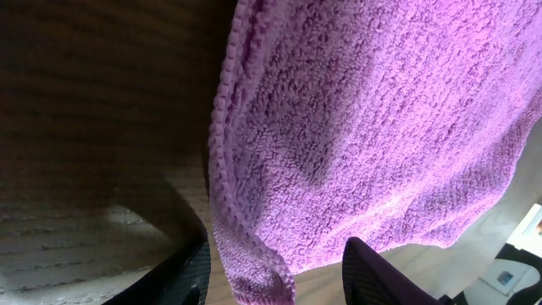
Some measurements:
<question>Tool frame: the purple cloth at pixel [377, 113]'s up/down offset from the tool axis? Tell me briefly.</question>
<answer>36 millimetres up.</answer>
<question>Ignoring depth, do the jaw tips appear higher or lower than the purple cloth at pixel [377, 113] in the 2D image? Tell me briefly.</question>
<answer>The jaw tips are lower in the 2D image.</answer>
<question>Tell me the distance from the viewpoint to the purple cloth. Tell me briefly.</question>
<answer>116 millimetres.</answer>
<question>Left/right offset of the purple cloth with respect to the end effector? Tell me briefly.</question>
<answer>Something like 45 millimetres right.</answer>
